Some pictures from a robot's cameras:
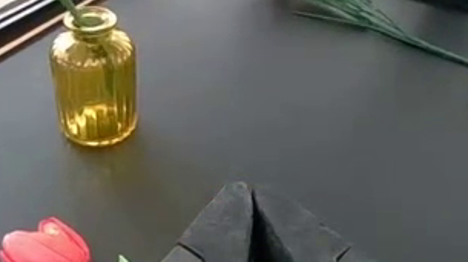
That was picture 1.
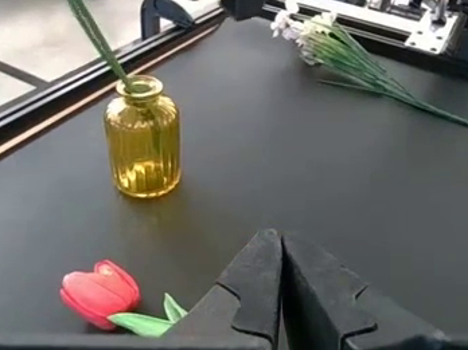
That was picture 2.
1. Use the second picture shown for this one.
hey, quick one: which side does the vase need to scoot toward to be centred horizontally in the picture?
right
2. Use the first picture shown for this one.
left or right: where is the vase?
left
